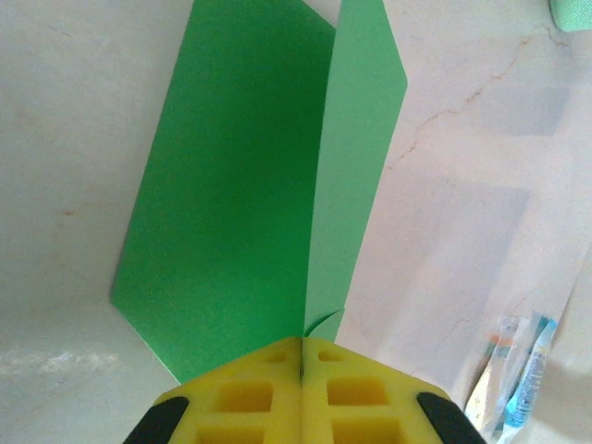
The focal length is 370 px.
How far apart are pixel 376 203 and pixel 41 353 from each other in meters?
0.132

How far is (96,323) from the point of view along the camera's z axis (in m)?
0.097

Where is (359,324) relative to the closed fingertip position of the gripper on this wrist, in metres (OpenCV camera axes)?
(0.030, 0.017, 0.090)

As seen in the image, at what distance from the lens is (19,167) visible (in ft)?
0.255

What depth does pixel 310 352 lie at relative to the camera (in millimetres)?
80

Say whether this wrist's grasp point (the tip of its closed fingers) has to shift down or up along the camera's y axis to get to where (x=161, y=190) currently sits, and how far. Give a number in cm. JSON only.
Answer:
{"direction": "up", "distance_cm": 4.3}

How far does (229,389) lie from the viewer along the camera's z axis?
0.069 metres

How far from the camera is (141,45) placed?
0.087 m

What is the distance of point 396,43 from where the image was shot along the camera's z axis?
14.5 centimetres

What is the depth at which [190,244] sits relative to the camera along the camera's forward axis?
10.4cm

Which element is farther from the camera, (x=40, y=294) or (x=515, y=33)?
(x=515, y=33)

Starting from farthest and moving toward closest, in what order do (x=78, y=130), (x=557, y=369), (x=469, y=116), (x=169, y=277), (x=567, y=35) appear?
1. (x=557, y=369)
2. (x=567, y=35)
3. (x=469, y=116)
4. (x=169, y=277)
5. (x=78, y=130)

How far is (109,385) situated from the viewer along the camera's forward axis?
0.343ft

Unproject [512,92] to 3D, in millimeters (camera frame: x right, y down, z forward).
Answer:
(138, -82, 230)

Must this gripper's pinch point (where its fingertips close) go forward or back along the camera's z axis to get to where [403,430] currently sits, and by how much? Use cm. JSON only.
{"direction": "back", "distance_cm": 3.8}

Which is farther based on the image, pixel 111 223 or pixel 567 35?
pixel 567 35

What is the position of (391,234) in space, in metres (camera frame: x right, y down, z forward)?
(0.047, 0.006, 0.181)

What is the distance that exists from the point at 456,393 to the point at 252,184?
311 millimetres

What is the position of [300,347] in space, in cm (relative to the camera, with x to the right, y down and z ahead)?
(0.1, 2.9, 8.4)

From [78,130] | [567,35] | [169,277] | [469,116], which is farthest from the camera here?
[567,35]

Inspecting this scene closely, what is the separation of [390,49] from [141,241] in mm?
116

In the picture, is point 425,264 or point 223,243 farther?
point 425,264

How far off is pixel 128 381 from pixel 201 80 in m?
0.090

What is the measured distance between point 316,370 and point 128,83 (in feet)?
0.258

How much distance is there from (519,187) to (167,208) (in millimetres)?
282

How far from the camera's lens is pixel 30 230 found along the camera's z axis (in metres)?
0.082

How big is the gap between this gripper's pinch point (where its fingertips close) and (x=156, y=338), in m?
0.046
